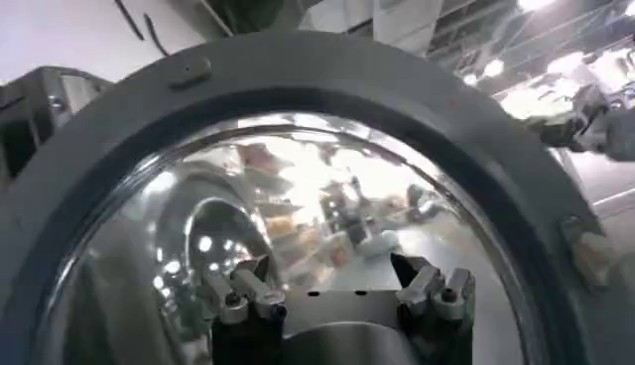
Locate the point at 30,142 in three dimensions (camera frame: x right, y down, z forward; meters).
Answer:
(-0.429, -0.066, 0.484)

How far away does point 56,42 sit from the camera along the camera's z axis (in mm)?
1797

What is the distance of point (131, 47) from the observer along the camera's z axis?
240.9 centimetres

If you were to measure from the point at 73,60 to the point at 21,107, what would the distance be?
5.722ft

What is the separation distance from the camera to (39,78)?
507mm

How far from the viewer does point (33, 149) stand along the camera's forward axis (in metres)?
0.482

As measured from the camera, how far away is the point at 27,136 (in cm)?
48.7

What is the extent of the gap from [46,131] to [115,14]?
2.566 metres

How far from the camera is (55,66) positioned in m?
0.521

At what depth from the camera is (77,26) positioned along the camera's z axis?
201.8cm

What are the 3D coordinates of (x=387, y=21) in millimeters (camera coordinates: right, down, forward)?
(1162, -2787, 5489)

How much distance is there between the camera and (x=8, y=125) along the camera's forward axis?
0.491 m

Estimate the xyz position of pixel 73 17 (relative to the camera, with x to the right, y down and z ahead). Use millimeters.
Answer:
(-1531, -1061, 2035)

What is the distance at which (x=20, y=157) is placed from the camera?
0.478 m

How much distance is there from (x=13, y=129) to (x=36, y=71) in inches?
3.83
